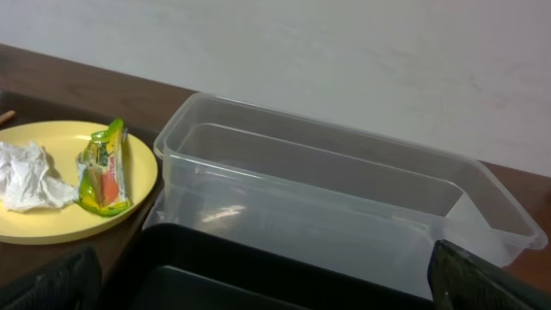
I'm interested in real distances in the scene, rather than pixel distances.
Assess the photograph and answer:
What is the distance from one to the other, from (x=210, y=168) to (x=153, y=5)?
1.364ft

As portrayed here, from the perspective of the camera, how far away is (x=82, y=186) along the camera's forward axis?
304mm

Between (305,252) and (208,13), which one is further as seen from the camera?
(208,13)

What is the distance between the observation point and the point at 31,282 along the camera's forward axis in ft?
0.226

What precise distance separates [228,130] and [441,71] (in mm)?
398

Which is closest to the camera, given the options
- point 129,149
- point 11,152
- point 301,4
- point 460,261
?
point 460,261

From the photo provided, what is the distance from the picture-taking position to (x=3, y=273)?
23.5 centimetres

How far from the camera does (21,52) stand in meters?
0.571

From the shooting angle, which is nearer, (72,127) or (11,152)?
(11,152)

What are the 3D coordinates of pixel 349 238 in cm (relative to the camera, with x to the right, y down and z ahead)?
(5.9, 6.7, 27.2)

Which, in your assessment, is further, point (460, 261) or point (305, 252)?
point (305, 252)

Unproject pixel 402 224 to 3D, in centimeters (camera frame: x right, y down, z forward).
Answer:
(9.7, 5.3, 26.3)

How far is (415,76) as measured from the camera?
569 millimetres

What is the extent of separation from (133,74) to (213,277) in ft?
1.495

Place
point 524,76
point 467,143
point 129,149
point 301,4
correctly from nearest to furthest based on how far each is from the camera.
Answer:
point 129,149
point 301,4
point 524,76
point 467,143

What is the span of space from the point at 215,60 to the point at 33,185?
36.4cm

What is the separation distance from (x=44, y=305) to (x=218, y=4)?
537 mm

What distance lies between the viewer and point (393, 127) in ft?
2.023

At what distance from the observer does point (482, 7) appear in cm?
51.2

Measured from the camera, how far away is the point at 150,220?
11.86 inches

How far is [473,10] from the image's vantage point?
1.691 ft

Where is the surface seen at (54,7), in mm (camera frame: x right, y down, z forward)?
(-380, -253, 545)

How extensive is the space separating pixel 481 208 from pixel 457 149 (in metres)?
0.328
